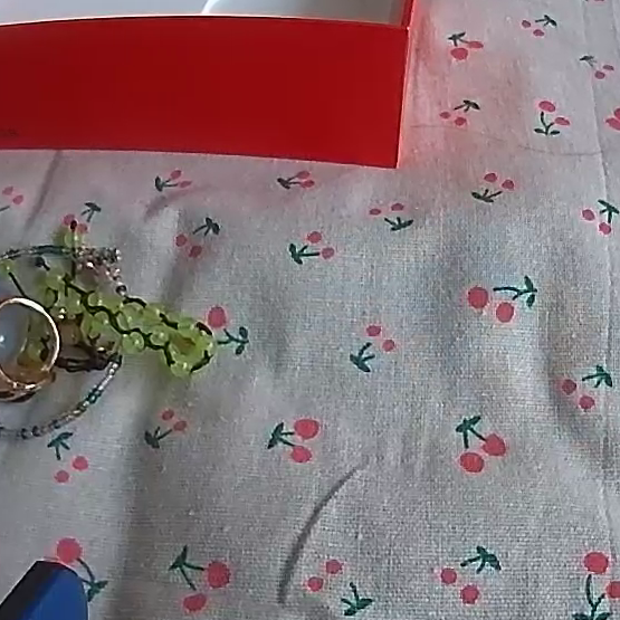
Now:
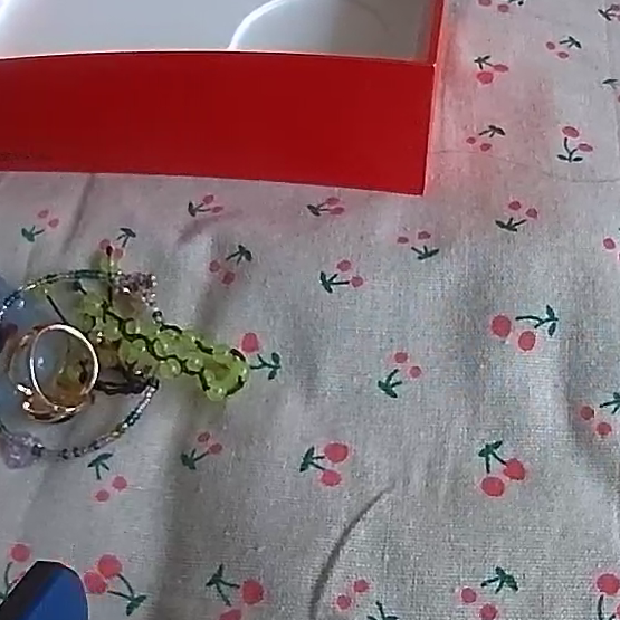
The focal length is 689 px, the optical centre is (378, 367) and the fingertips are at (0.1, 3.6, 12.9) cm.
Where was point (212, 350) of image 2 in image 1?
[177, 323]
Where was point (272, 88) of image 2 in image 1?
[242, 54]
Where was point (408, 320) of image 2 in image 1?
[381, 292]
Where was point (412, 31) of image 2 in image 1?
[386, 2]
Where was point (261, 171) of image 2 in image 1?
[231, 145]
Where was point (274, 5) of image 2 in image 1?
out of view
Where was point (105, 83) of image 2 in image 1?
[72, 51]
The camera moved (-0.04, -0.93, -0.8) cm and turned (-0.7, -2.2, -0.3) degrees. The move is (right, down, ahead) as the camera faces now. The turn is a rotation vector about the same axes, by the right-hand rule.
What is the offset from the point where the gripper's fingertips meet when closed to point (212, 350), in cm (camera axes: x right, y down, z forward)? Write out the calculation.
In image 1: (177, 323)
Lens distortion: small
Without the rotation = (177, 323) rotated by (0.7, 2.2, 0.3) degrees = (205, 314)
Parallax in y = 314 - 350 = -36 px
Pixels from centre = 314 - 367 = -53 px
Depth = (focal length · move down - pixels from centre · move ahead) / parallax = (689 · (-0.93) - (-53) · (-0.8)) / (-36) = (-640.77 - 42.4) / (-36) = -683.17 / (-36) = 19.0 cm
Right of the camera = (x - centre x) · depth / focal length = (212 - 378) · 19.0 / 689 = -4.6 cm
Down from the camera = (y - centre y) · depth / focal length = (350 - 367) · 19.0 / 689 = -0.5 cm
From the fingertips = (right, down, depth) - fingertips = (-4.6, -0.5, 19.0) - (0.1, 3.6, 12.9) = (-4.7, -4.1, 6.1) cm
Between the fingers? no
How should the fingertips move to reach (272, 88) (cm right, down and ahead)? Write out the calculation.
In image 1: (242, 54)
Lens distortion: too large to triangulate
Depth by eye ≈ 17.7 cm
Right of the camera ≈ -2.9 cm
Down from the camera ≈ -7.7 cm
From the fingertips = (right, down, depth) - fingertips = (-2.9, -7.7, 17.7) - (0.1, 3.6, 12.9) = (-3.0, -11.3, 4.8) cm
Between the fingers? no
